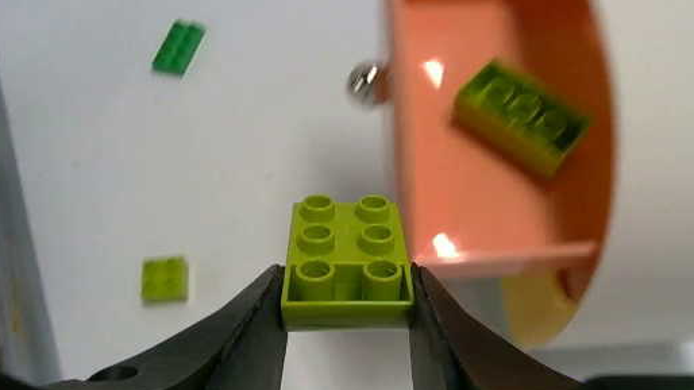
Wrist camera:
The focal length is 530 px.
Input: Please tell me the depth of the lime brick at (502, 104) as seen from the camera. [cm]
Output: 27.2
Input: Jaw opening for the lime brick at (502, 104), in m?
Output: 0.038
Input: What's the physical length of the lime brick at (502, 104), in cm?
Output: 6.4
